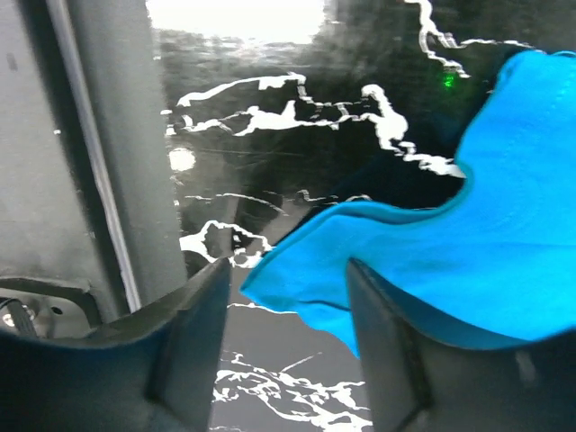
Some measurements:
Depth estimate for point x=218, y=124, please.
12cm

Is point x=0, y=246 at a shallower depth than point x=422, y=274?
no

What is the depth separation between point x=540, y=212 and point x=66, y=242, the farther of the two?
4cm

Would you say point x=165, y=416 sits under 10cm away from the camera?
yes

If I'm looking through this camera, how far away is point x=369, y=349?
11cm

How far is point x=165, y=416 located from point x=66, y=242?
12cm

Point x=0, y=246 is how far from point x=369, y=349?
18cm

